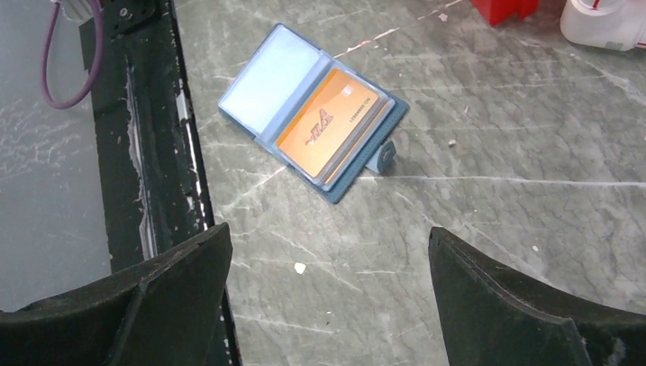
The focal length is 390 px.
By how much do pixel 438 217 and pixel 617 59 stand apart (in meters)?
0.17

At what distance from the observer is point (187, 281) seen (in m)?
0.11

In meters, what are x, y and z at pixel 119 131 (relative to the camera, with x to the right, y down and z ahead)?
(-0.219, -0.056, 0.432)

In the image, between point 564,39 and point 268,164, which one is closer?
point 564,39

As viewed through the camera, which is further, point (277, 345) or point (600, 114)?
point (277, 345)

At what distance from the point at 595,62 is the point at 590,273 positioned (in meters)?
0.15

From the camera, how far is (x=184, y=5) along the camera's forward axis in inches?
17.36

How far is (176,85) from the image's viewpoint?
0.42m

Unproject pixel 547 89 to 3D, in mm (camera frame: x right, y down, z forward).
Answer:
(169, -70, 286)

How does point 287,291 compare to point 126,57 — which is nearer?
point 287,291

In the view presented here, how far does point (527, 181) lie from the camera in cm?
27.9

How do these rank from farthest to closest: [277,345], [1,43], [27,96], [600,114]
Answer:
[1,43] > [27,96] > [277,345] > [600,114]

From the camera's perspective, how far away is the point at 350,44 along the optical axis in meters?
0.35

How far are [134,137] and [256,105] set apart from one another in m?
0.16

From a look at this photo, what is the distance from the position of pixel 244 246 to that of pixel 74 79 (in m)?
0.31

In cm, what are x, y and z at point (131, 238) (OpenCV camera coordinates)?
(-18.9, 5.5, 39.5)

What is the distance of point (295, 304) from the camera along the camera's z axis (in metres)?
0.33

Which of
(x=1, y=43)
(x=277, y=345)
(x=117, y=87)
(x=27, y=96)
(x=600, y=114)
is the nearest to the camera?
(x=600, y=114)

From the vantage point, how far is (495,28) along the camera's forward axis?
1.016ft

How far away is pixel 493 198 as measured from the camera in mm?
285

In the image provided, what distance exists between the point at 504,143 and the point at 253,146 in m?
0.22

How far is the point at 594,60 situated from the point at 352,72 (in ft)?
0.60

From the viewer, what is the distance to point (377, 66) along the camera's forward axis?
1.118 feet
